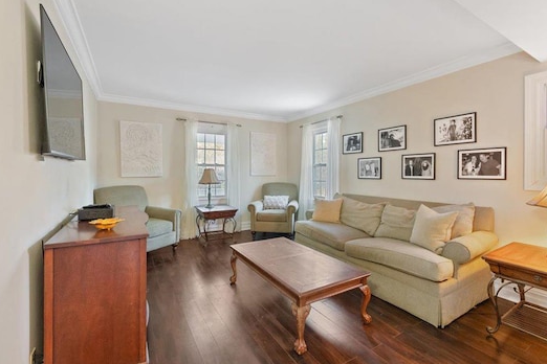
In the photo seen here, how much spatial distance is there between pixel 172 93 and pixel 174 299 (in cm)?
297

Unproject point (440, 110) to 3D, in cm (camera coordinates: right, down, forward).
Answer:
(198, -85, 300)

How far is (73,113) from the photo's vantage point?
6.29ft

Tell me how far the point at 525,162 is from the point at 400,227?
4.17 feet

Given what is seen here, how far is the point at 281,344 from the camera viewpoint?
1.96 meters

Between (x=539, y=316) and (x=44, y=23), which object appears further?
(x=539, y=316)

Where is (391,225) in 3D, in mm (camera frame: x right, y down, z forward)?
(1367, 492, 3019)

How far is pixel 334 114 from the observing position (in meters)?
4.52

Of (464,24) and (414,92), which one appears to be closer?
(464,24)

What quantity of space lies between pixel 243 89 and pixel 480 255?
340 cm

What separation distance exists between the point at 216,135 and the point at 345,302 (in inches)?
149

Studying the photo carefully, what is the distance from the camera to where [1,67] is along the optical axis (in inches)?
40.2

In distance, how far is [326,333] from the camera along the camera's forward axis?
6.84ft

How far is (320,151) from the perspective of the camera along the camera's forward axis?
16.4ft

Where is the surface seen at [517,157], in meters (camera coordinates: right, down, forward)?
(2.33, -0.24, 2.43)

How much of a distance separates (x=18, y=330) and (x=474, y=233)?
10.8 ft

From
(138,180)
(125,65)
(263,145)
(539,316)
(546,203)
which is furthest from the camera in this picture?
(263,145)

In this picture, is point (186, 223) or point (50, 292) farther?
point (186, 223)

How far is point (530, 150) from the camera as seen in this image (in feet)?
7.69

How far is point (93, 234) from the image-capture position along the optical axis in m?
1.57

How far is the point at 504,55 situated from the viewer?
96.1 inches

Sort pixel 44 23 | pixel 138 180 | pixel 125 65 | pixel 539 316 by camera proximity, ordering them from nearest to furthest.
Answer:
pixel 44 23 → pixel 539 316 → pixel 125 65 → pixel 138 180

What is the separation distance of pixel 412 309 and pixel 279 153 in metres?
4.03
